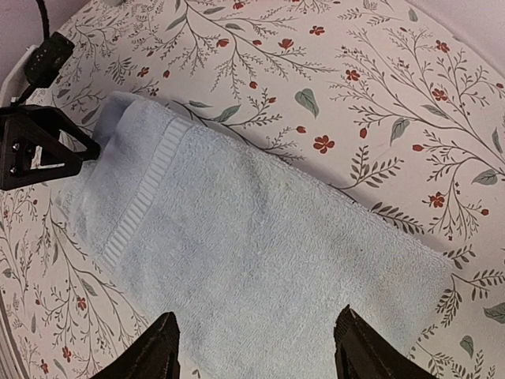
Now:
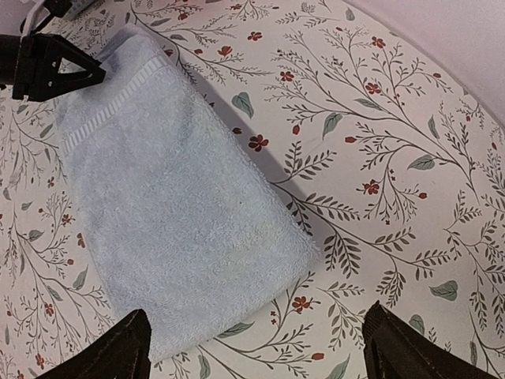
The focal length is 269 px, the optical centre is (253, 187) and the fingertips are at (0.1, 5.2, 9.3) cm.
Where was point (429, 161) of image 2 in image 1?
[492, 176]
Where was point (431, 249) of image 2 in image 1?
[488, 268]
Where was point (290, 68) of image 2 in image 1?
[356, 66]
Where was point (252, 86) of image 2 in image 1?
[317, 83]
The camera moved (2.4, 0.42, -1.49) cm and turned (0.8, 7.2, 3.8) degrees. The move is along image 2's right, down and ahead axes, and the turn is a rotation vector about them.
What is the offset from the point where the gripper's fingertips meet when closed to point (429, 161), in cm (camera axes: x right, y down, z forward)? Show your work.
In image 1: (492, 176)
Lens distortion: too large to triangulate
Depth by eye ≈ 21.6 cm
Right of the camera ≈ 16.6 cm
Down from the camera ≈ -2.5 cm
Offset = (right, down, depth) - fingertips = (16.6, -2.5, 21.6) - (0.1, 5.2, 9.3) = (16.5, -7.7, 12.3) cm
Would closing now pinch that exact spot? no
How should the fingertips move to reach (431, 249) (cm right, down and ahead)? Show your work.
In image 1: (488, 268)
Lens distortion: too large to triangulate
Depth by eye ≈ 19.4 cm
Right of the camera ≈ 15.3 cm
Down from the camera ≈ 5.3 cm
Offset = (right, down, depth) - fingertips = (15.3, 5.3, 19.4) - (0.1, 5.2, 9.3) = (15.2, 0.1, 10.1) cm
Would closing now pinch that exact spot? no
